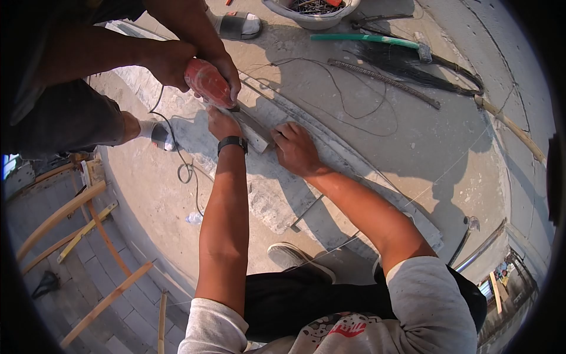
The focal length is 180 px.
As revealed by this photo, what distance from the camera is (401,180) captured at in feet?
1.505

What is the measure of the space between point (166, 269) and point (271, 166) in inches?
45.31

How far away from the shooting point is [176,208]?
29.42 inches

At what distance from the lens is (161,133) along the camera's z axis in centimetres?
58.0

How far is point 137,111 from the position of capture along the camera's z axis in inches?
25.96

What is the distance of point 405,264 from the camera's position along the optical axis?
190 millimetres

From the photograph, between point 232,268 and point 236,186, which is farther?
point 236,186

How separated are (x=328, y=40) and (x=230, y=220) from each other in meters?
0.531

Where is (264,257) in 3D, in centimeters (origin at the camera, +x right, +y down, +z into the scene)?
(-7.2, 31.1, 67.7)

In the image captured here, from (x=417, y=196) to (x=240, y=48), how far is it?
2.408 ft

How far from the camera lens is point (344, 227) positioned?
49.8 cm

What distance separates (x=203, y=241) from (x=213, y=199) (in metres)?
0.080

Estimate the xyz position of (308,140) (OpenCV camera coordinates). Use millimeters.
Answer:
(61, -94, 424)

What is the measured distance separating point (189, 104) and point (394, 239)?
653mm

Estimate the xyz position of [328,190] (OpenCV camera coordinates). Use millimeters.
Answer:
(95, 23, 366)

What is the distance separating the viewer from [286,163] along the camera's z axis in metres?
0.423

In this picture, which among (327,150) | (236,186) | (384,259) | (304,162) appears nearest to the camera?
(384,259)

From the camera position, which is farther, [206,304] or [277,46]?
[277,46]

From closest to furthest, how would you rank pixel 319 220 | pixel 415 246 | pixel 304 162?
pixel 415 246 < pixel 304 162 < pixel 319 220

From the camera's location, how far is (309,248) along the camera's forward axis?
1.995 ft

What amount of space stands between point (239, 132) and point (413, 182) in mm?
511

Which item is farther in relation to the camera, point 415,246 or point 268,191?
point 268,191

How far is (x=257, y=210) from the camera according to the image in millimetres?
547
